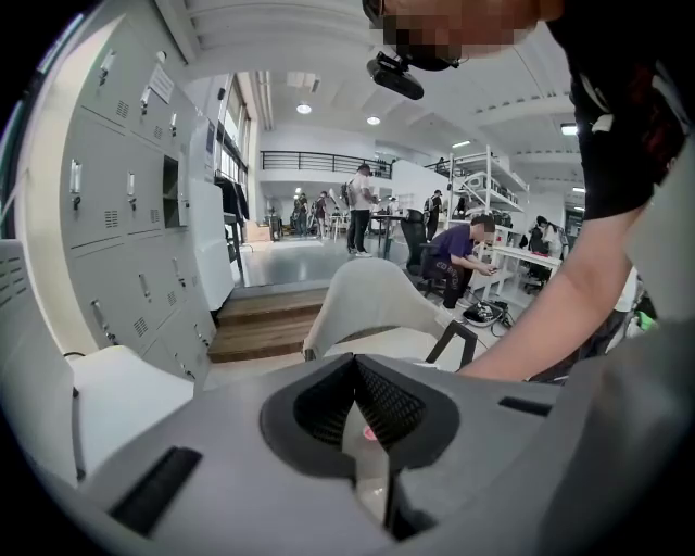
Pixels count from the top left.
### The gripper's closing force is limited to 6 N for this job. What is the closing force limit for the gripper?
The closing force limit is 6 N.

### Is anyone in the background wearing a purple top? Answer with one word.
Yes

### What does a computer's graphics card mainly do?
Renders images for display

### Is the chair seen at <375, 305> out past 0.4 m from the camera? Format: JSON
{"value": true}

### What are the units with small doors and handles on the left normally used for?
Storing belongings

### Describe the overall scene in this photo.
This is a wide fisheye view of a bright, white indoor workspace with a high ceiling and a railing along an upper level. Lockers line the left side, pale chairs stand nearby, and several people are standing or sitting further back. Someone leans in close to the camera at the upper right, with an arm reaching down.

### Is the point at <242, 320> more in the foreground than the point at <218, 176>? Format: JSON
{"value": true}

